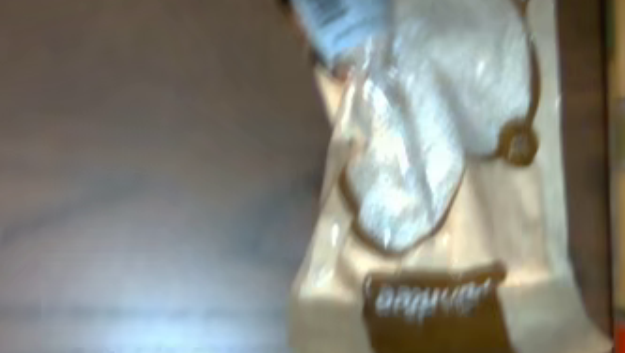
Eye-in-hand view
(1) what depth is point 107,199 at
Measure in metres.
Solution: 0.280 m.
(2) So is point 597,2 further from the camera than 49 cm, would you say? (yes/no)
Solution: No.
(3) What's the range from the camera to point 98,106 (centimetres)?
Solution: 27.4 cm.
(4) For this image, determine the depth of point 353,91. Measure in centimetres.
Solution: 24.7 cm.
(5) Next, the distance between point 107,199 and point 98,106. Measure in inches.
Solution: 1.6 in.
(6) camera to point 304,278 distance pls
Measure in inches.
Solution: 9.8 in.
